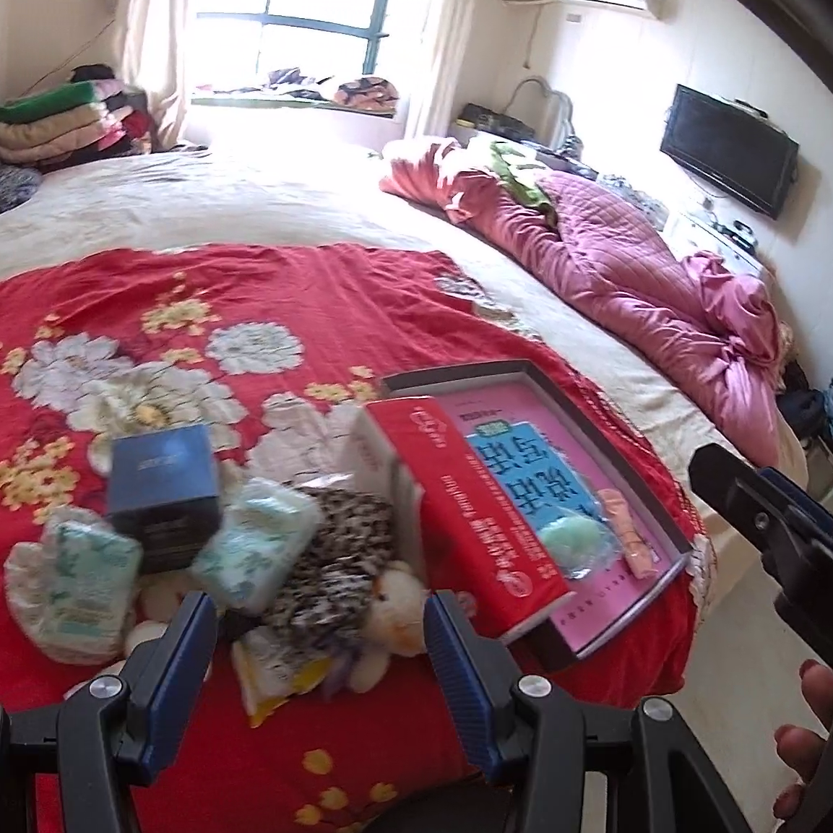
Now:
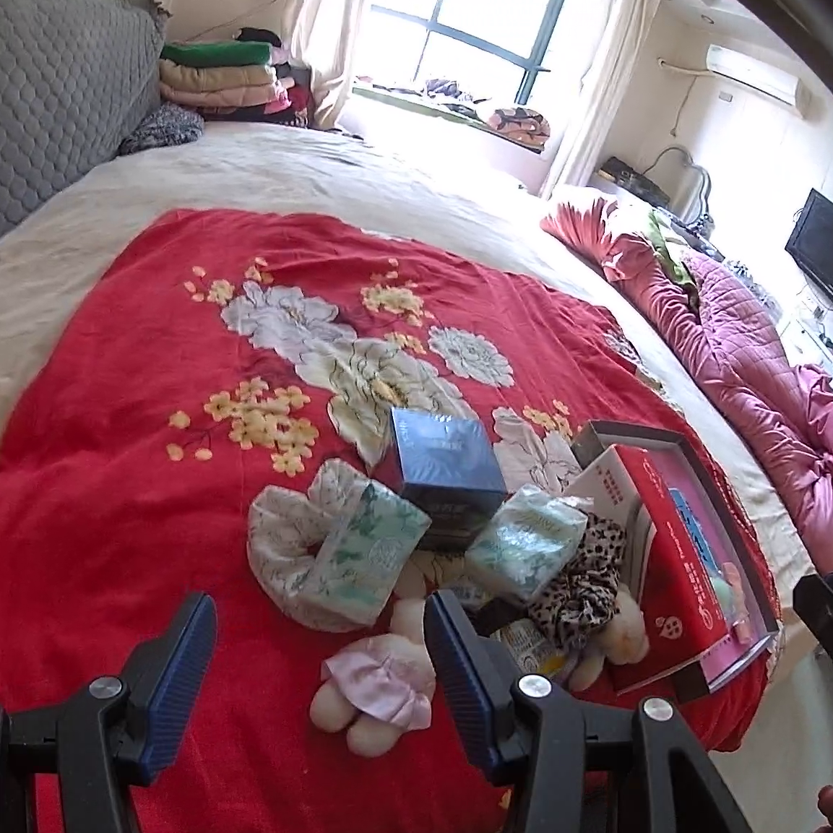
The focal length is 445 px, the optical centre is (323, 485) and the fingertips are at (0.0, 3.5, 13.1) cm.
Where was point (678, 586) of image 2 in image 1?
[463, 552]
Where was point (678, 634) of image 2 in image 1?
[474, 611]
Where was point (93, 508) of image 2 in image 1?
out of view
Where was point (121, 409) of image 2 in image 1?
out of view
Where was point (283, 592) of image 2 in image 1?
[36, 635]
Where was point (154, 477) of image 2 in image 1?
out of view
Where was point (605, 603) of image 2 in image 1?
[344, 595]
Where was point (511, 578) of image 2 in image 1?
[223, 587]
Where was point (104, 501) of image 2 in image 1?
out of view
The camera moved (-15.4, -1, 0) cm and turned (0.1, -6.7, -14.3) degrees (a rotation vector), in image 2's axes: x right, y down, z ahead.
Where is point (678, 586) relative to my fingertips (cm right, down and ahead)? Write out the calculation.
In image 1: (463, 552)
Lens distortion: too large to triangulate
Depth by eye ≈ 22.9 cm
Right of the camera ≈ 24.6 cm
Down from the camera ≈ 7.0 cm
From the fingertips = (right, down, depth) − fingertips = (24.6, 7.0, 22.9) − (0.0, 3.5, 13.1) = (24.6, 3.5, 9.8) cm
Would the fingertips close on that exact spot? no
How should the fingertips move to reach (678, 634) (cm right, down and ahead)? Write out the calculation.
In image 1: (474, 611)
Lens distortion: too large to triangulate
Depth by eye ≈ 21.8 cm
Right of the camera ≈ 24.2 cm
Down from the camera ≈ 10.2 cm
From the fingertips = (right, down, depth) − fingertips = (24.2, 10.2, 21.8) − (0.0, 3.5, 13.1) = (24.2, 6.7, 8.7) cm
Would the fingertips close on that exact spot? no
